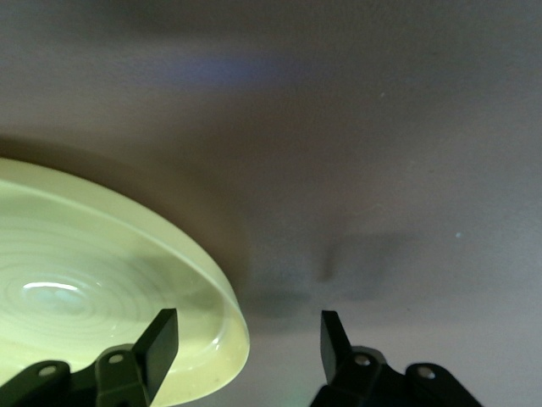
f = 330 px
to point at the yellow plate near column 93, row 263 how must the gripper move in left right and up down 6.5 cm left and 3.8 cm up
